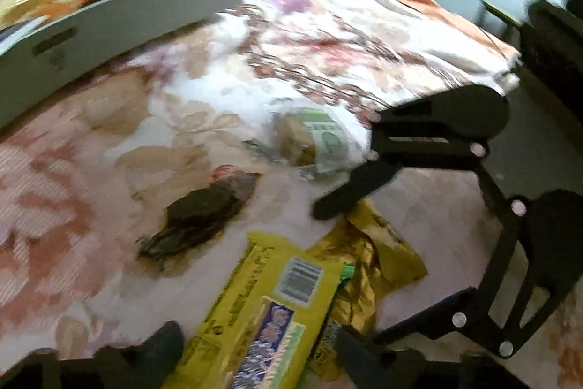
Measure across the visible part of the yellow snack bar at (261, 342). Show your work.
Physical size ≈ 4.7 cm
Opposite edges: (209, 312), (304, 367)
Apparent size = sqrt((304 - 209)^2 + (367 - 312)^2) = 110 px
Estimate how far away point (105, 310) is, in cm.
15.2
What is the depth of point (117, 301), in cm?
15.5
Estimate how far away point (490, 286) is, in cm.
13.5
